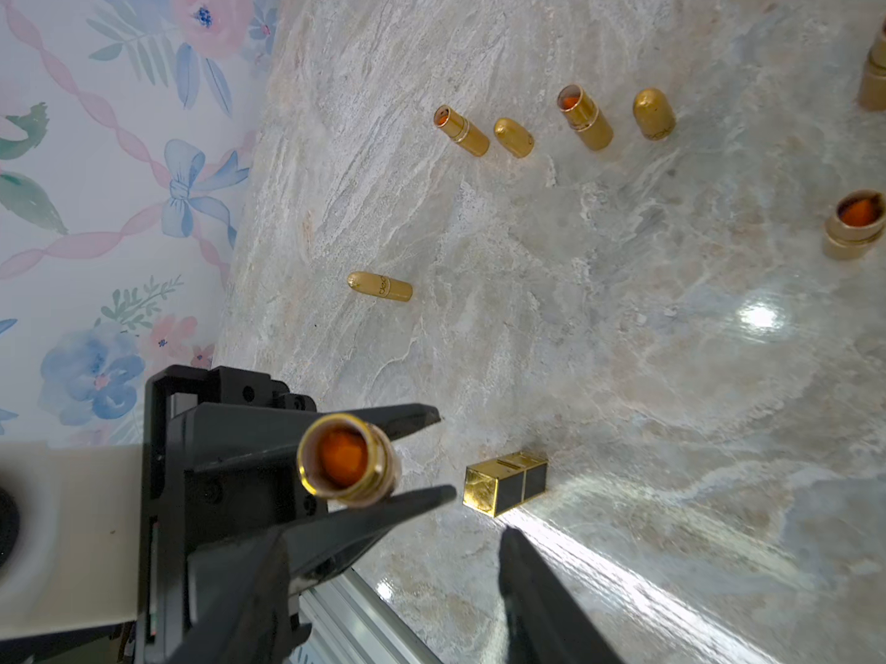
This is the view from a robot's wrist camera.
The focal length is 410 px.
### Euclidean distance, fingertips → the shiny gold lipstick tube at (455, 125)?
approx. 30.4 centimeters

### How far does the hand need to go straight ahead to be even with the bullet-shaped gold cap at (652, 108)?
approx. 21.3 centimeters

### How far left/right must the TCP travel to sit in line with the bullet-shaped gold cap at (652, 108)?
right by 15.1 centimeters

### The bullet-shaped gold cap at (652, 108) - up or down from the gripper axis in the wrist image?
up

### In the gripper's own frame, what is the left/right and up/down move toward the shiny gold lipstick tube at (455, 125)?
right by 4.1 centimeters and up by 6.5 centimeters

